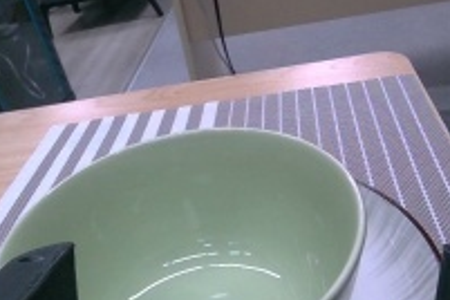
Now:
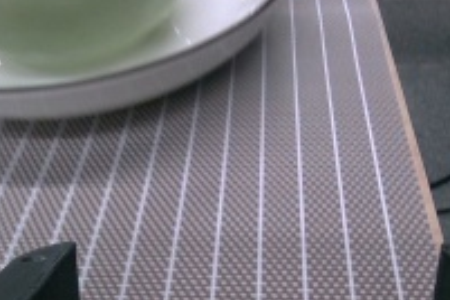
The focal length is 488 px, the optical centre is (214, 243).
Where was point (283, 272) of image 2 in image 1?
out of view
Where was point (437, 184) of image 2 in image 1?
out of view
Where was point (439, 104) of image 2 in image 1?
out of view
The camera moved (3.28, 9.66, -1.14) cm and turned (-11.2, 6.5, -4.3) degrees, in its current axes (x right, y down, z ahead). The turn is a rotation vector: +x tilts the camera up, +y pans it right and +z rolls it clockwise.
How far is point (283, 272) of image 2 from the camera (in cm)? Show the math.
In image 1: out of view, so can't triangulate
Estimated depth ≈ 14.0 cm
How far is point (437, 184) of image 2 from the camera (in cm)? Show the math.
In image 1: out of view, so can't triangulate
Estimated depth ≈ 104.0 cm
